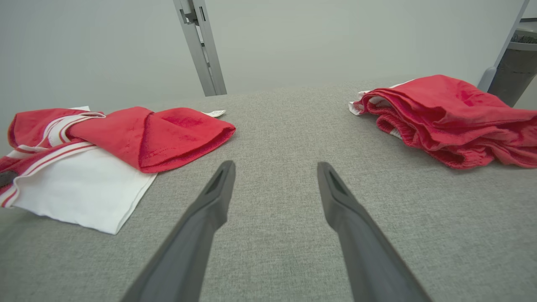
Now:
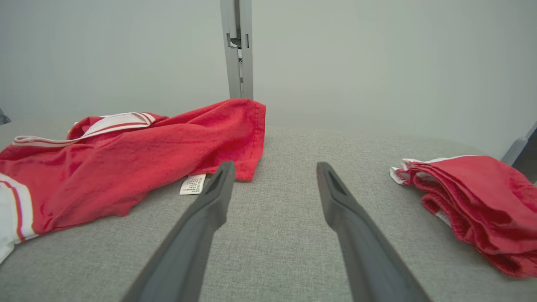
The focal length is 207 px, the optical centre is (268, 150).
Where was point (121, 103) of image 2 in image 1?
[92, 104]
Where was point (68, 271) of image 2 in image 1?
[53, 239]
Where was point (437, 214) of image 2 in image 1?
[391, 133]
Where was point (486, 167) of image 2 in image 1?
[435, 83]
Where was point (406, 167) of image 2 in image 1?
[361, 98]
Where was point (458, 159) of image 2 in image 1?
[409, 81]
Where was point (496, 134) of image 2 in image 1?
[464, 68]
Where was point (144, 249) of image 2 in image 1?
[120, 208]
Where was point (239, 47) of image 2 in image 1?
[196, 22]
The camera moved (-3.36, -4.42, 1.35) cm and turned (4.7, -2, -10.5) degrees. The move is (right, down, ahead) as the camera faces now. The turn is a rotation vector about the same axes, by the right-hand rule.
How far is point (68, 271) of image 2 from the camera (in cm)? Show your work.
In image 1: (53, 239)
Lens distortion: too large to triangulate
Estimated depth ≈ 16.9 cm
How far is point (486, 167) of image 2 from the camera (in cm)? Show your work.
In image 1: (435, 83)
Lens distortion: too large to triangulate
Estimated depth ≈ 23.6 cm
